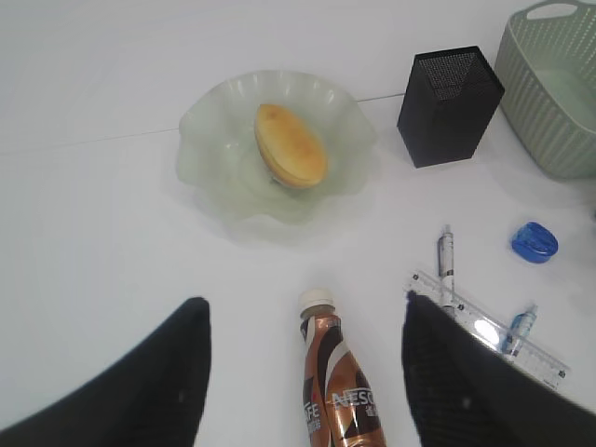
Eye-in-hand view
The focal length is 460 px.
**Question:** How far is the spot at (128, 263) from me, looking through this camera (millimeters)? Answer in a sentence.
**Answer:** The range from the camera to the spot at (128, 263) is 477 millimeters.

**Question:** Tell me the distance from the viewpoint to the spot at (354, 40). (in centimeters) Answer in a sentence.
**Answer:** The spot at (354, 40) appears at a camera distance of 66.7 centimeters.

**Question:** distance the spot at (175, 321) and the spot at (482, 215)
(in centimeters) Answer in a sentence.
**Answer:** The real-world distance between the spot at (175, 321) and the spot at (482, 215) is approximately 47.1 centimeters.

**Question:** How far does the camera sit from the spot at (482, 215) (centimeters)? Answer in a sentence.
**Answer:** In camera coordinates, the spot at (482, 215) has a depth of 51.2 centimeters.

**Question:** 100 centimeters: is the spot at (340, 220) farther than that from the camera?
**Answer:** Nope

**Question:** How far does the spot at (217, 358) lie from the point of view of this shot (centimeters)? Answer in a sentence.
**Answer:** From where the picture was taken, the spot at (217, 358) is about 42.6 centimeters away.

